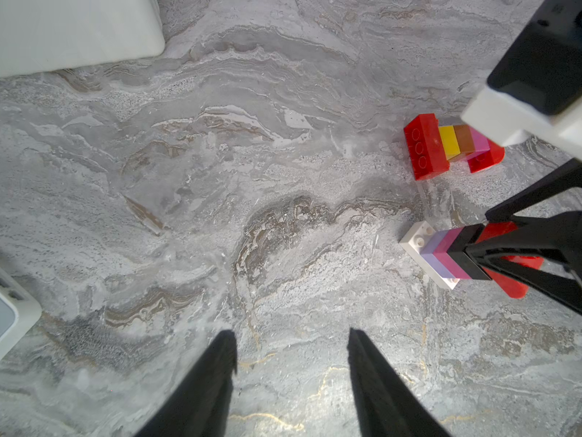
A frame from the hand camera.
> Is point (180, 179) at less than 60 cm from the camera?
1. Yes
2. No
1. Yes
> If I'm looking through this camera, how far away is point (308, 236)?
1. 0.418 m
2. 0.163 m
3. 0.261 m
3. 0.261 m
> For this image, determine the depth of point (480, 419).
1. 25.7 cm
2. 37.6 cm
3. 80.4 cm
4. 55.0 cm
1. 25.7 cm
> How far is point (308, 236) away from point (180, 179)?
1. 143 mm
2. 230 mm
1. 143 mm
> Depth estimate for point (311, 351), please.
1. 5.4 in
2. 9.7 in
2. 9.7 in
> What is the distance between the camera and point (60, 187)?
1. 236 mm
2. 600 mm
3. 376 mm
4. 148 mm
1. 236 mm
